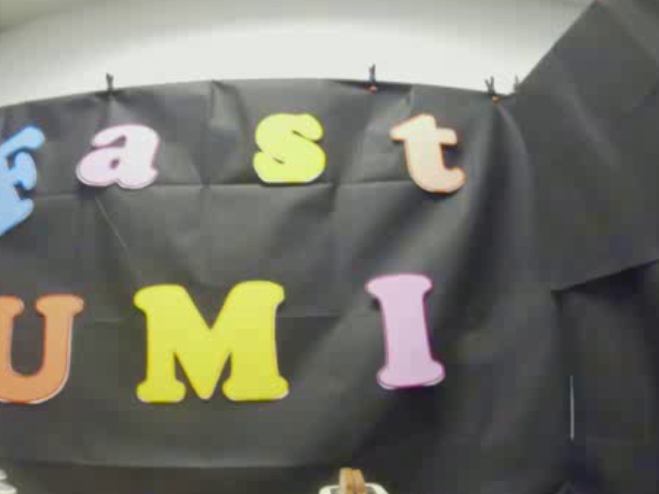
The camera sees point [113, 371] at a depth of 0.951 m.
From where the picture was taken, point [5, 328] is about 0.937 m away.
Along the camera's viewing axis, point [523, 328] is 1.105 m out.
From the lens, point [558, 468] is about 0.962 m away.
